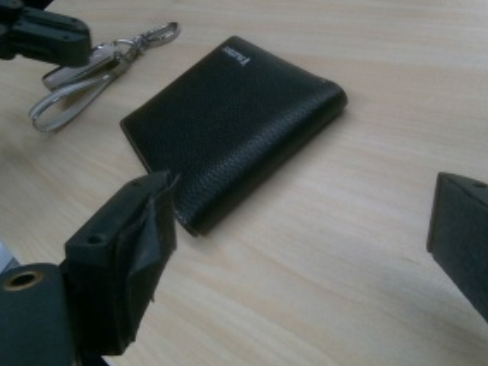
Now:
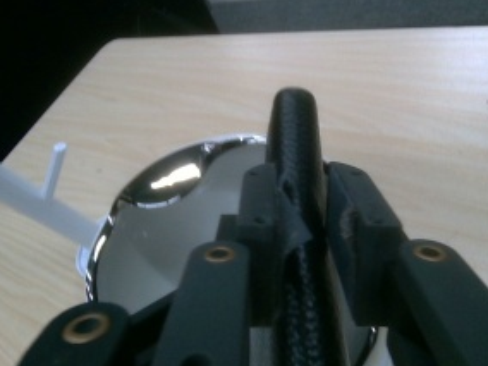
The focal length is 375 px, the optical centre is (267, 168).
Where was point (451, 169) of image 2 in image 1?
out of view
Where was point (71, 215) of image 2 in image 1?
out of view
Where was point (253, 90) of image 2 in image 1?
out of view
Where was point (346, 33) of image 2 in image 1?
out of view
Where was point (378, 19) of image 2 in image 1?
out of view
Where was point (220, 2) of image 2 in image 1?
out of view
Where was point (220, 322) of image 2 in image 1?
on the gripper
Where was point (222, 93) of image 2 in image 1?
out of view
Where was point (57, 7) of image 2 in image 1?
out of view
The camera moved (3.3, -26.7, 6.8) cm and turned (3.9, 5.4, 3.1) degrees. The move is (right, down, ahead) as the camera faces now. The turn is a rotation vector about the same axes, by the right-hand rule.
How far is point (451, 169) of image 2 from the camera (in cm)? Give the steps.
Match in image 1: out of view, so can't triangulate
Depth by eye: about 24.2 cm
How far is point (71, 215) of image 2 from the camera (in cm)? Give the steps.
Match in image 1: out of view, so can't triangulate
Depth by eye: about 27.0 cm
